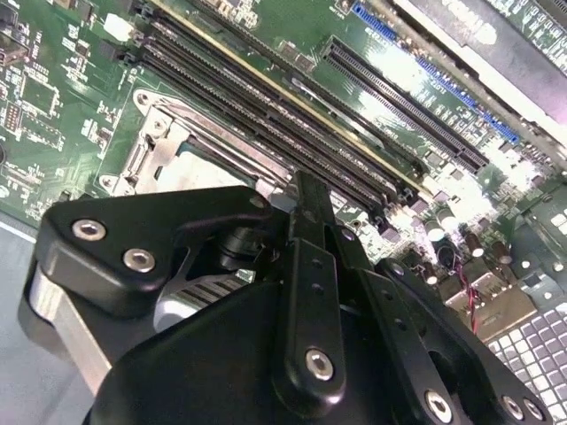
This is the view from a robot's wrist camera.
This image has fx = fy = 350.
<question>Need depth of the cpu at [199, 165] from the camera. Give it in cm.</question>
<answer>17.5</answer>
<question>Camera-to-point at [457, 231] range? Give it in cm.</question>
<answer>19.2</answer>
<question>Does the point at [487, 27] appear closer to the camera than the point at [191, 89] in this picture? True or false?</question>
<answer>true</answer>
